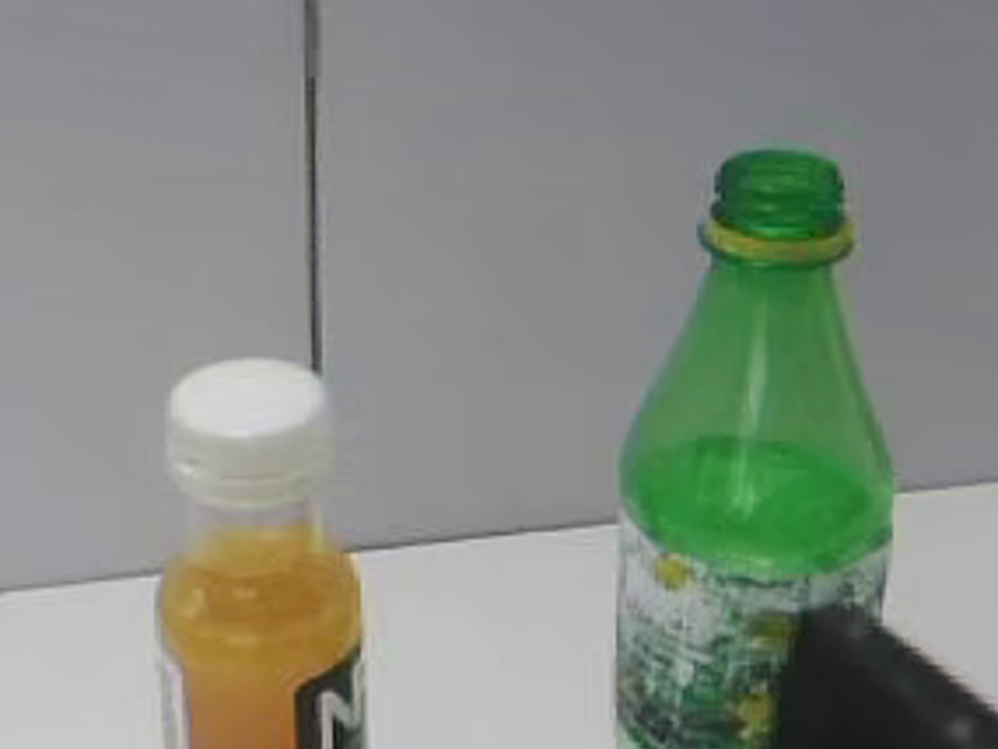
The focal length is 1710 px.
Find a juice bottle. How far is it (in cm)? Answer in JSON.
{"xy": [260, 600], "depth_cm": 37.9}
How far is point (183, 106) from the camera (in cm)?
57.0
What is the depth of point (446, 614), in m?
0.59
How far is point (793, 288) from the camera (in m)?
0.36
